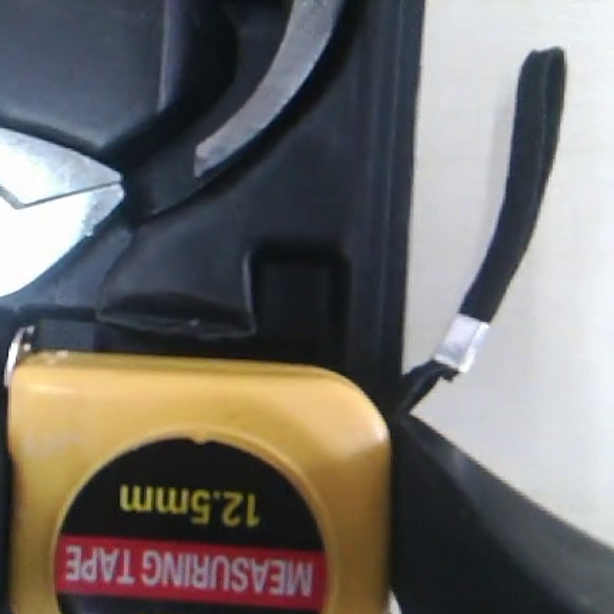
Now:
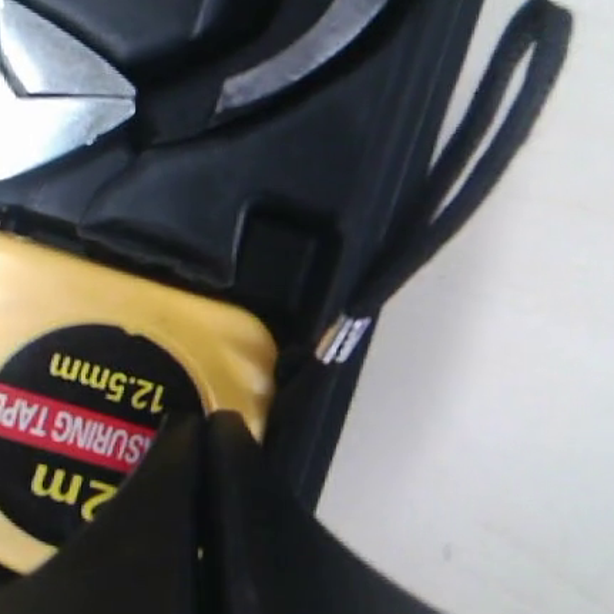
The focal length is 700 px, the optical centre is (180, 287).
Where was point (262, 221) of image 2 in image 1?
[268, 263]
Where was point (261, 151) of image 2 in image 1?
[249, 200]
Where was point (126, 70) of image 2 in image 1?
[106, 160]
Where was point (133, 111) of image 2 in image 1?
[122, 195]
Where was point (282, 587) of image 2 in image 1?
on the gripper
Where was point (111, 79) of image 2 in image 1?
[95, 171]
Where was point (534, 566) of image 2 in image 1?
out of view
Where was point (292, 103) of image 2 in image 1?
[267, 148]
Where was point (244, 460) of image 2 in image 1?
on the gripper
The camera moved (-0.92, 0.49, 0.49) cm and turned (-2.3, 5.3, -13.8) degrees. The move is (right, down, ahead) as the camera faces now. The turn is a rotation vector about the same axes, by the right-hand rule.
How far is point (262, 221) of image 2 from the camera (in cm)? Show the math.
Match in image 1: (268, 263)
Lens distortion: small
Corrected for the turn = (268, 263) rotated by (2.3, -5.3, 13.8) degrees = (210, 249)
Disparity in x = 210 - 262 = -52 px
Pixels from centre = 210 - 180 = 30 px
Depth = (focal length · move right - pixels from centre · move ahead) / disparity = (700 · (-0.92) - 30 · 0.49) / (-52) = (-644 - 14.7) / (-52) = -658.7 / (-52) = 12.7 cm
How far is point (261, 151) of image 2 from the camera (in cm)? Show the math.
Match in image 1: (249, 200)
Lens distortion: small
Corrected for the turn = (249, 200) rotated by (2.3, -5.3, 13.8) degrees = (207, 183)
Disparity in x = 207 - 261 = -54 px
Pixels from centre = 207 - 180 = 27 px
Depth = (focal length · move right - pixels from centre · move ahead) / disparity = (700 · (-0.92) - 27 · 0.49) / (-54) = (-644 - 13.23) / (-54) = -657.23 / (-54) = 12.2 cm
